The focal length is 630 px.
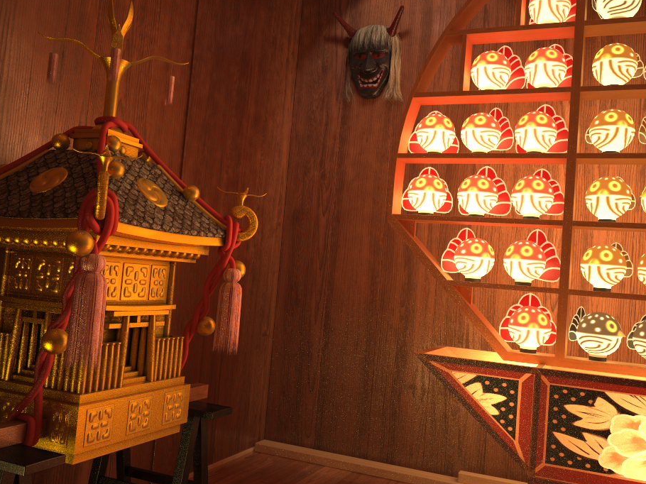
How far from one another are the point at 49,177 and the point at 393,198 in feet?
3.79

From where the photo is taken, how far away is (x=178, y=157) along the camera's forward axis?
239cm

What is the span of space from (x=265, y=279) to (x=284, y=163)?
580 mm

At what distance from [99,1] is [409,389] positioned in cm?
195

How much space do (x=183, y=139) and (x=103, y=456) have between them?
3.78 ft

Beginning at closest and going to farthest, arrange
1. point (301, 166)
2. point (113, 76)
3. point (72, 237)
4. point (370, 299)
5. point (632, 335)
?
point (72, 237) → point (113, 76) → point (632, 335) → point (370, 299) → point (301, 166)

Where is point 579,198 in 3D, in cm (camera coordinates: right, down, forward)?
(107, -18, 255)

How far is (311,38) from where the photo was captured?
10.4 feet

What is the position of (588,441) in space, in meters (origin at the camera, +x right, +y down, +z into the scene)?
(0.77, 0.58, 1.78)

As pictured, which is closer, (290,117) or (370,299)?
(370,299)

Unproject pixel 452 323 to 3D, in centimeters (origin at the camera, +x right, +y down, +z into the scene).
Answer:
(57, 36, 273)

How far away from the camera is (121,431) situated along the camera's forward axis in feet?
4.86

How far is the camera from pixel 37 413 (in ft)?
4.48

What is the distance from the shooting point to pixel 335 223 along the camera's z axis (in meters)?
3.01

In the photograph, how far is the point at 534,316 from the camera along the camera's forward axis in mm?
1996

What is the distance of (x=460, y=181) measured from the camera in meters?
2.77

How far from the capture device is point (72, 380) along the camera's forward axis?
1403 mm

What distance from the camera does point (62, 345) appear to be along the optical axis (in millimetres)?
1312

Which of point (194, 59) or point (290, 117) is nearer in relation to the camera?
point (194, 59)

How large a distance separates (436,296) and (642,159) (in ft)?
3.67

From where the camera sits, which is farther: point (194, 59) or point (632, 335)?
point (194, 59)

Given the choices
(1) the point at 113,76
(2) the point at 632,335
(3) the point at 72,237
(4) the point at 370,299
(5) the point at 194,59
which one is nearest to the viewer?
(3) the point at 72,237

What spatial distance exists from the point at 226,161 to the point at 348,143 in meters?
0.65
